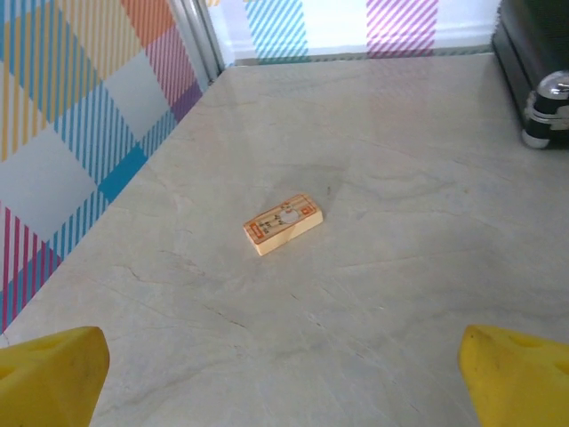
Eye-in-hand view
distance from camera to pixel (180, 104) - 549 mm
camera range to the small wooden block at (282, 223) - 278 mm
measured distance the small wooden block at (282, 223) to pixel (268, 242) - 19 mm
